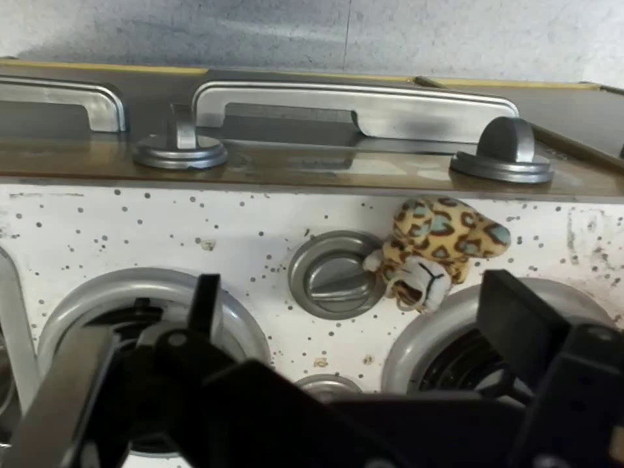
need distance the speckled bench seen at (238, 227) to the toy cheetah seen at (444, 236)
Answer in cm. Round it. 10
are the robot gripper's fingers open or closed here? the gripper's fingers are open, with a wide gap between them.
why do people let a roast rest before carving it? resting helps the meat hold on to its juices when you cut it.
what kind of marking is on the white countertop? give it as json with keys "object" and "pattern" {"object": "white countertop", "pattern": "small dark speckles"}
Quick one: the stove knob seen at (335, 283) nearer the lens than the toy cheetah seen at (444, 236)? no
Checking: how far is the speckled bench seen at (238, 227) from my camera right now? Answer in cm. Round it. 24
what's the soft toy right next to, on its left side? it's right next to a round grey knob-like fitting set in the counter.
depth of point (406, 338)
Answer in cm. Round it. 27
